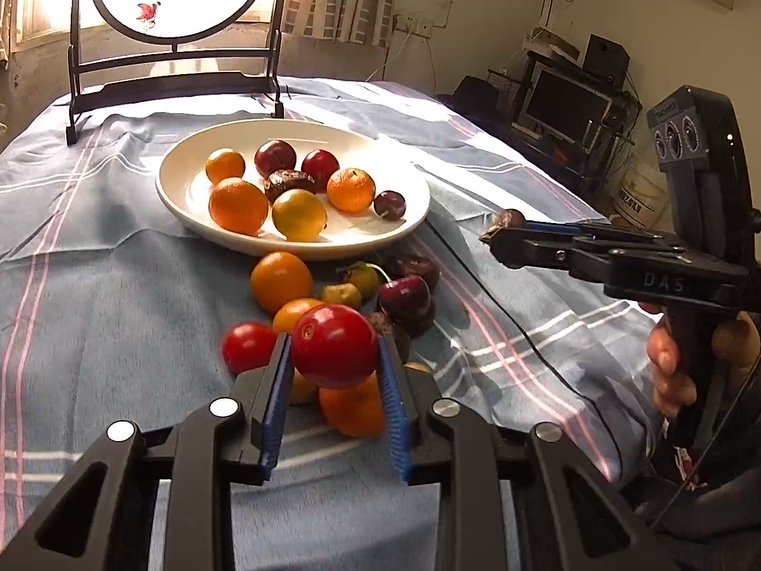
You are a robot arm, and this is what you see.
With respect to the white plate at pixel (x=184, y=185), the red tomato at pixel (x=332, y=342) is positioned to the right in the frame.
toward the white plate at pixel (x=184, y=185), the camera-relative depth direction for the red tomato at pixel (x=332, y=342): farther
the on-screen vertical direction for getting the white plate at pixel (x=184, y=185) to the red tomato at pixel (x=332, y=342) is down
